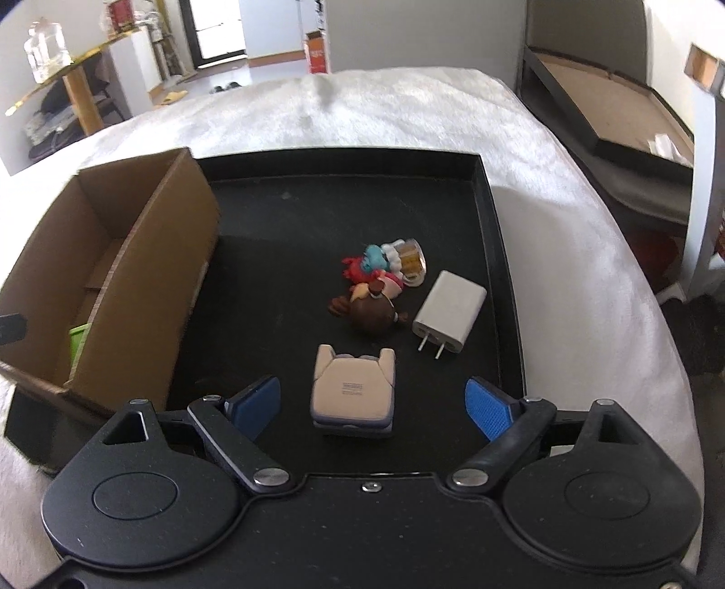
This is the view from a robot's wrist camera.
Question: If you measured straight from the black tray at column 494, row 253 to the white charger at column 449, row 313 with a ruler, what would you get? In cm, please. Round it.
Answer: It comes to 6 centimeters.

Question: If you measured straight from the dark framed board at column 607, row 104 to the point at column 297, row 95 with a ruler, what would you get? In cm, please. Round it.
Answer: It comes to 57 centimeters.

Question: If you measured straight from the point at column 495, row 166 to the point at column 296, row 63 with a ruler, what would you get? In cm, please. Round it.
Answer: It comes to 232 centimeters.

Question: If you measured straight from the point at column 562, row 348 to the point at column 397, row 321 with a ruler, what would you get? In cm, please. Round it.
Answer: It comes to 11 centimeters.

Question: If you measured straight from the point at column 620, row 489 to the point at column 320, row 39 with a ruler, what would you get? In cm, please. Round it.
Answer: It comes to 214 centimeters.

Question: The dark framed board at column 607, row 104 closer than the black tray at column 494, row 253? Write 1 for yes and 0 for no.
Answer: 0

